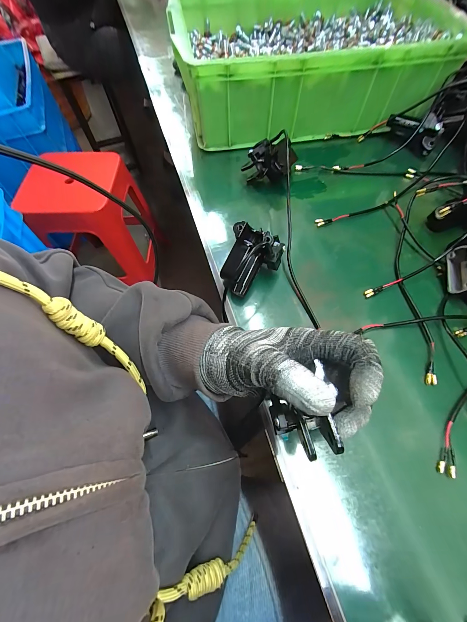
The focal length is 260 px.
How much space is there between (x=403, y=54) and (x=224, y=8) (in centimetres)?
34.1

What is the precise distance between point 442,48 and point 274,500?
2.229 ft

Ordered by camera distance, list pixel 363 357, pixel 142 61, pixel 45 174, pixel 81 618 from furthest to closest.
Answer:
pixel 45 174 > pixel 142 61 > pixel 363 357 > pixel 81 618

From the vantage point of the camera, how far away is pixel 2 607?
92mm

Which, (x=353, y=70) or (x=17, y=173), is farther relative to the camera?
(x=17, y=173)

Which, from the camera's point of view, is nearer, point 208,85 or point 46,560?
point 46,560

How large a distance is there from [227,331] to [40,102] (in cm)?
137.2

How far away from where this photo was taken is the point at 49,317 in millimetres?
203

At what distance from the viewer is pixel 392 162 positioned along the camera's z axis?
437 mm

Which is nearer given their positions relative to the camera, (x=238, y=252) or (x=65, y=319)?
(x=65, y=319)

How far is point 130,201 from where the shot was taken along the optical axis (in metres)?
1.08

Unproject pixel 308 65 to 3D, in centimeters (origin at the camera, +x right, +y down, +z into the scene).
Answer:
(9.7, -31.6, 34.8)

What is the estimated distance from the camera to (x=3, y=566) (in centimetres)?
9.5

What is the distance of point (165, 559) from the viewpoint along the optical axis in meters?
0.21

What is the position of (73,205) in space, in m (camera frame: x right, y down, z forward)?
(-0.649, -0.424, 1.099)

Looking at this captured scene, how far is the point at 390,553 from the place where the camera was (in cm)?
18.7

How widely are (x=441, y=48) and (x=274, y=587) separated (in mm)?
726

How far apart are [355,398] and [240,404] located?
0.45 metres

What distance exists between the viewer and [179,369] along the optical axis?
0.761 feet

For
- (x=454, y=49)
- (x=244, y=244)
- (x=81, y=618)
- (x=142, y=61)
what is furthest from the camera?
(x=142, y=61)

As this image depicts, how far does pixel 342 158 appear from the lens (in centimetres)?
42.6

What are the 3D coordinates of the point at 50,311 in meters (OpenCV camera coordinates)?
(-0.137, 0.001, 0.201)

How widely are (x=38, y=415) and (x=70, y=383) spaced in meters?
0.03
